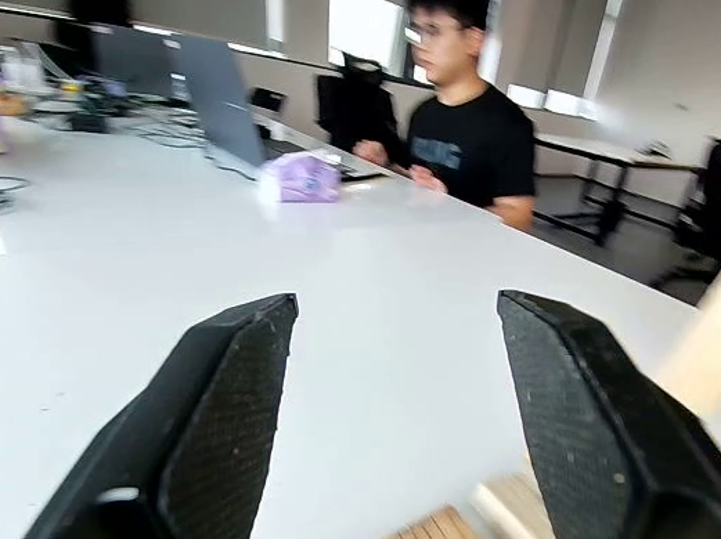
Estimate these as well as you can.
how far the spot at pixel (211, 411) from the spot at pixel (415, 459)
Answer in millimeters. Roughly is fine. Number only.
241
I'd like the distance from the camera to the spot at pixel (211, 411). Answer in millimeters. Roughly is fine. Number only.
62
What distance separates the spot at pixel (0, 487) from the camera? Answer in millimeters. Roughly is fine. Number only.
220
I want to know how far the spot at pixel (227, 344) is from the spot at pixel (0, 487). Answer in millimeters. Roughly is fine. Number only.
240
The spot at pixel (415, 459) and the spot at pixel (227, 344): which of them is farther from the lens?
spot at pixel (415, 459)
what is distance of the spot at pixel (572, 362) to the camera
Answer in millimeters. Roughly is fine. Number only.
64
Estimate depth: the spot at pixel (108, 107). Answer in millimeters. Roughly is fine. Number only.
1148
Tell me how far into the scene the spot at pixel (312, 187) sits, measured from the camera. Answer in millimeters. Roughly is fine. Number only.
763
